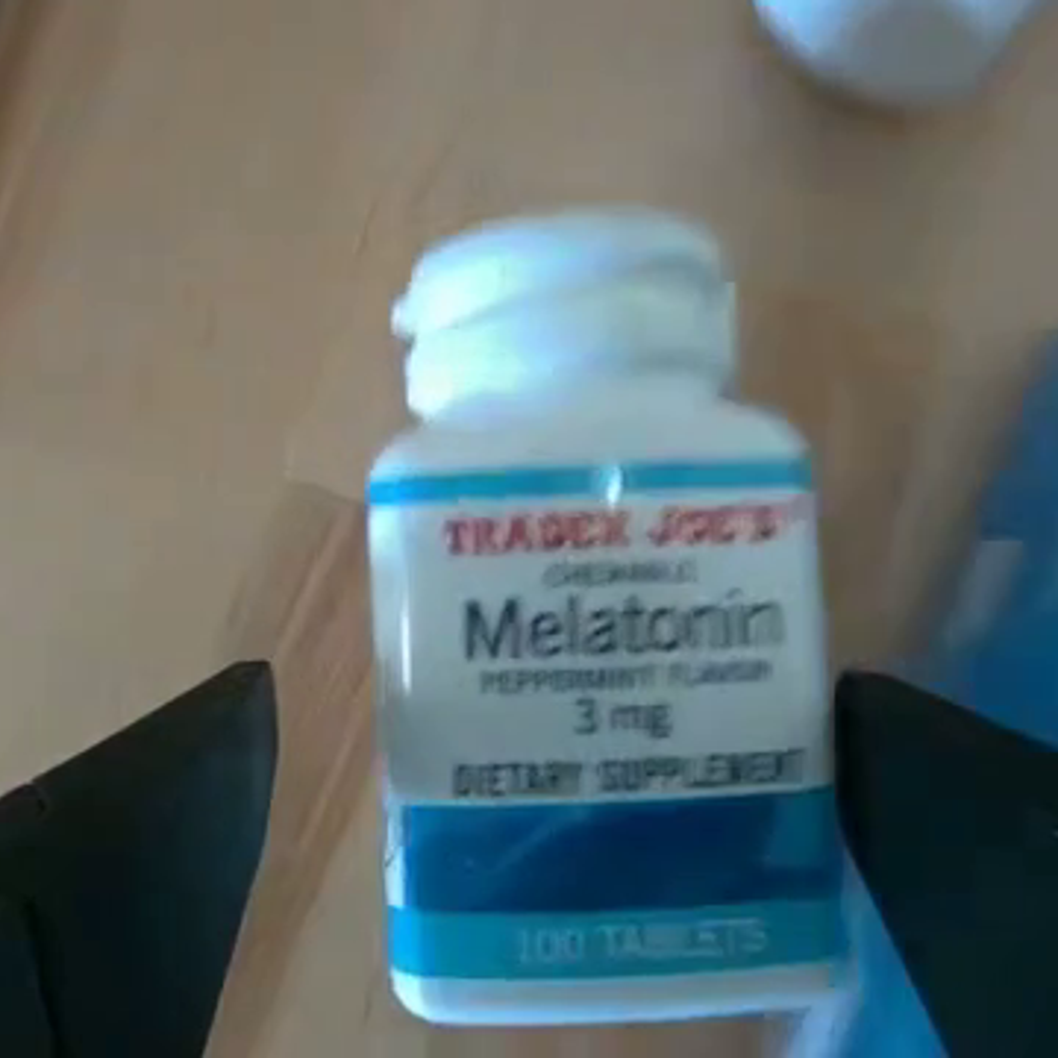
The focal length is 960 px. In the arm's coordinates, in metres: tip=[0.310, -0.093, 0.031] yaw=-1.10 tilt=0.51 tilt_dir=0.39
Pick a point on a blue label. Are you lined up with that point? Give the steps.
Blue label: pixel (783, 930)
Spot straight below the gripper: (554, 704)
Error right in the picture: about 0.021 m
Error up in the picture: about -0.022 m
Picture right, in the arm's axes = (cos(yaw), sin(yaw)) = (cos(-1.10), sin(-1.10)) = (0.454, -0.891)
Picture up, in the arm's axes = (-sin(yaw), cos(yaw)) = (0.891, 0.454)
Move = error right * picture right + error up * picture up = 0.021 * (0.454, -0.891) + (-0.022) * (0.891, 0.454) = (-0.010, -0.029) m
Target = tip + move = (0.310, -0.093) + (-0.010, -0.029) = (0.300, -0.122) m
Length of the move = sqrt((-0.010)^2 + (-0.029)^2) = 0.031 m
Lined up (within 0.02 m)? 0.031 >= 0.02, so no
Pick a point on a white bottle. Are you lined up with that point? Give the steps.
White bottle: pixel (612, 821)
Spot straight below the gripper: (554, 704)
Error right in the picture: about 0.004 m
Error up in the picture: about -0.011 m
Picture right, in the arm's axes = (cos(yaw), sin(yaw)) = (cos(-1.10), sin(-1.10)) = (0.454, -0.891)
Picture up, in the arm's axes = (-sin(yaw), cos(yaw)) = (0.891, 0.454)
Move = error right * picture right + error up * picture up = 0.004 * (0.454, -0.891) + (-0.011) * (0.891, 0.454) = (-0.008, -0.009) m
Target = tip + move = (0.310, -0.093) + (-0.008, -0.009) = (0.302, -0.102) m
Length of the move = sqrt((-0.008)^2 + (-0.009)^2) = 0.012 m
Lined up (within 0.02 m)? 0.012 < 0.02, so yes
